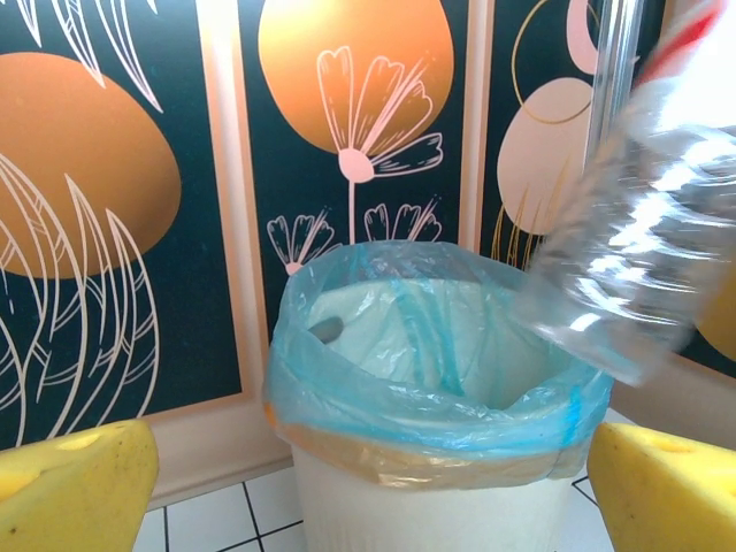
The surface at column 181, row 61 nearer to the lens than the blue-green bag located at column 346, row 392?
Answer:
No.
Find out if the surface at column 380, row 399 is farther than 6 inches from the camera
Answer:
Yes.
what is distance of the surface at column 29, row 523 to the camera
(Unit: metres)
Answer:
0.061
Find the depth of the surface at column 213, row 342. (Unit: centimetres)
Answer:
59.3
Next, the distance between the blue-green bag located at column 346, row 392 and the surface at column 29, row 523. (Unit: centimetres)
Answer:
21.9
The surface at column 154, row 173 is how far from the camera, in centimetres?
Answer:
50.8
